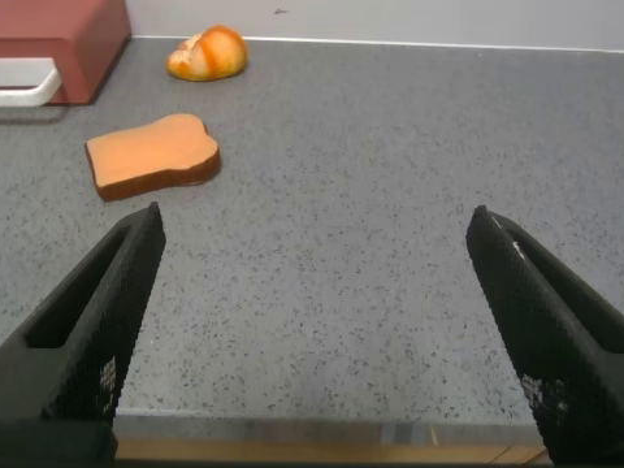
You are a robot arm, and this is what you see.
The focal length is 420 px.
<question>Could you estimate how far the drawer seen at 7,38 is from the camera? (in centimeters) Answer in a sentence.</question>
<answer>The drawer seen at 7,38 appears at a camera distance of 41.5 centimeters.</answer>
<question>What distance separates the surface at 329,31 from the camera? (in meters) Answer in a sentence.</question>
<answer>Relative to the camera, the surface at 329,31 sits at a depth of 0.633 meters.</answer>
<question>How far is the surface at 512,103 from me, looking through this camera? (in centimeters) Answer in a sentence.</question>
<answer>Measured from the camera, the surface at 512,103 is 53.6 centimeters away.</answer>
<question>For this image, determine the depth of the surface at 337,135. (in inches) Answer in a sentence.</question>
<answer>From where the picture was taken, the surface at 337,135 is about 18.2 inches away.</answer>
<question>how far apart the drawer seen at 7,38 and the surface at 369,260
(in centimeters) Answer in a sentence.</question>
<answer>The actual distance between the drawer seen at 7,38 and the surface at 369,260 is close to 43.2 centimeters.</answer>
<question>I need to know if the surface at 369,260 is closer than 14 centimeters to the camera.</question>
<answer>nope</answer>
